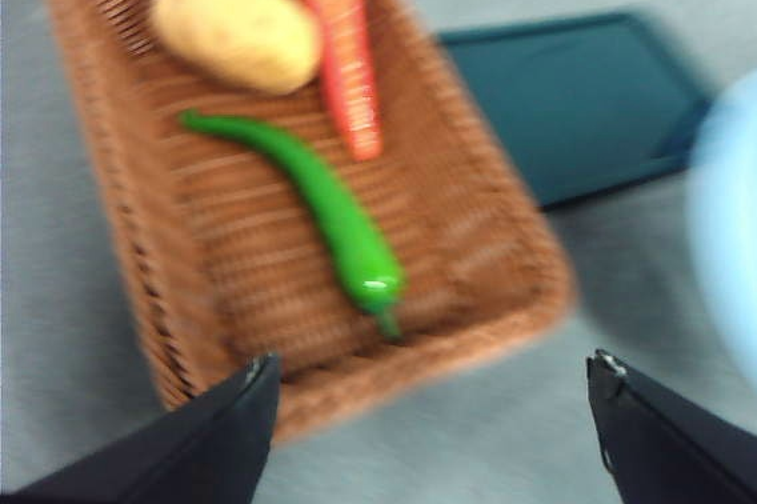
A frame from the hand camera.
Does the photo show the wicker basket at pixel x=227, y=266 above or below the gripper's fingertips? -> In the photo, the wicker basket at pixel x=227, y=266 is above the gripper's fingertips.
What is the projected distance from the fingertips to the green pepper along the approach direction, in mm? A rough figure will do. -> 168mm from the fingertips.
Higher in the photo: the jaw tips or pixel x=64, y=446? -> In the photo, the jaw tips appear higher than pixel x=64, y=446.
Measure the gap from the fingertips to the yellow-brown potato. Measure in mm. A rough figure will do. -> About 290mm from the yellow-brown potato.
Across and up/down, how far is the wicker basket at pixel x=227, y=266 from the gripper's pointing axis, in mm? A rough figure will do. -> It's 112mm to the left and 50mm down in the gripper's frame.
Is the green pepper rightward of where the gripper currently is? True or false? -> false
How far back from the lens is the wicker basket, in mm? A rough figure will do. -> 324mm or so.
